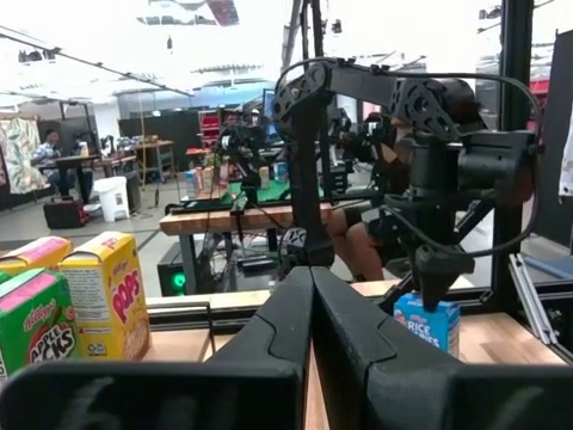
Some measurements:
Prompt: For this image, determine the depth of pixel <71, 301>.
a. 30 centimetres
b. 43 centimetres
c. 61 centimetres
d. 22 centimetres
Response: a. 30 centimetres

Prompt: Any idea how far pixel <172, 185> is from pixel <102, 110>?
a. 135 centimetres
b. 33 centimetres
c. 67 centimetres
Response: a. 135 centimetres

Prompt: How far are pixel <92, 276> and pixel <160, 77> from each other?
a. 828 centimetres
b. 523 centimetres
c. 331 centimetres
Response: b. 523 centimetres

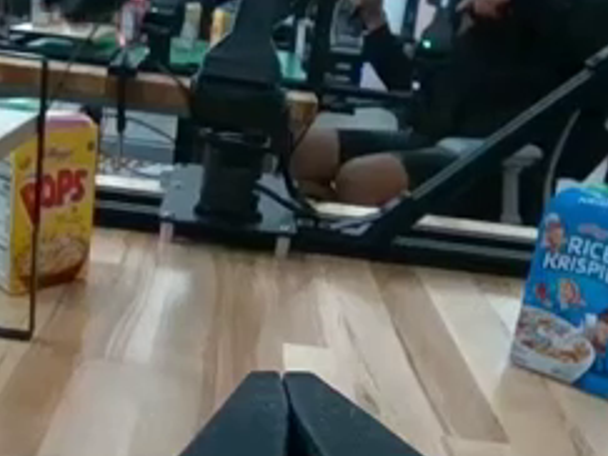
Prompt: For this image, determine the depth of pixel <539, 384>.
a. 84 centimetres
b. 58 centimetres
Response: b. 58 centimetres

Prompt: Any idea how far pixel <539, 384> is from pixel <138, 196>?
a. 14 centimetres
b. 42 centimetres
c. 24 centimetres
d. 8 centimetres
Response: b. 42 centimetres

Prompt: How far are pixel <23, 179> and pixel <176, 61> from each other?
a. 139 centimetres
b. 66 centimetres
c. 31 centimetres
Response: a. 139 centimetres

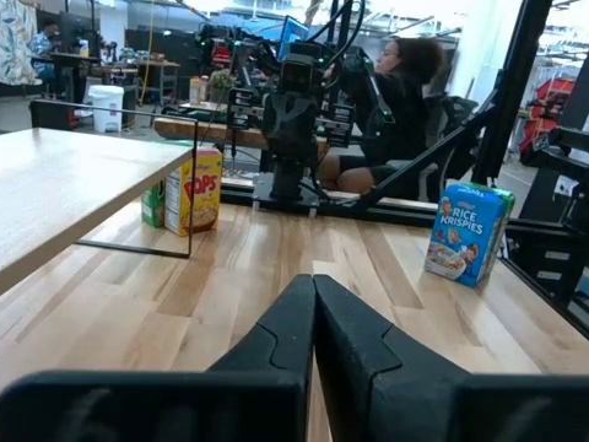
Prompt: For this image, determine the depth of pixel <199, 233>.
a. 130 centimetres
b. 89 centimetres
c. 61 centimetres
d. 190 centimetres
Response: c. 61 centimetres

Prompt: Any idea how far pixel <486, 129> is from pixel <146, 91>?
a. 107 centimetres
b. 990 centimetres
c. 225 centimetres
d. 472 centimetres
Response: d. 472 centimetres

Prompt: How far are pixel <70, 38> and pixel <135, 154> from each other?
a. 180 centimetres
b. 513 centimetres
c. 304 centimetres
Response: b. 513 centimetres

